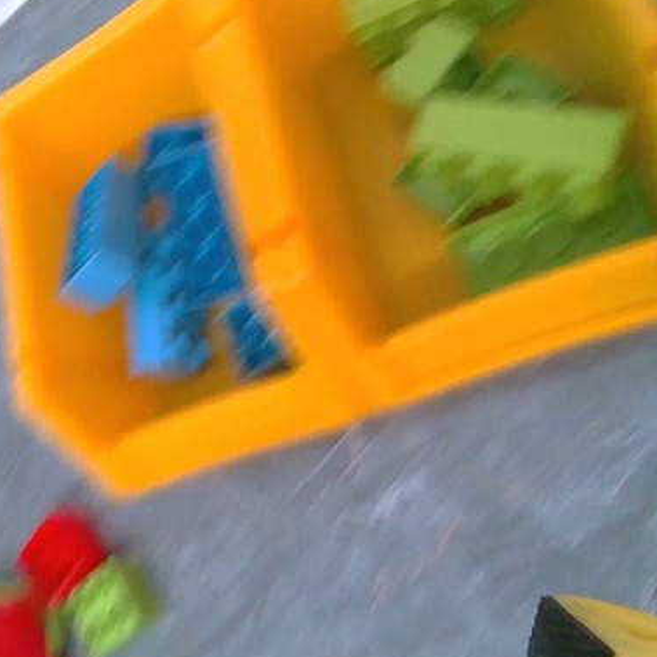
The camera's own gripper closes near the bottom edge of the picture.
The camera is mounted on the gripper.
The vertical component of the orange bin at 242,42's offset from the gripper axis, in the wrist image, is 7 centimeters up.
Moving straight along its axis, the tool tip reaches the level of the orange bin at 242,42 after 20 centimeters.
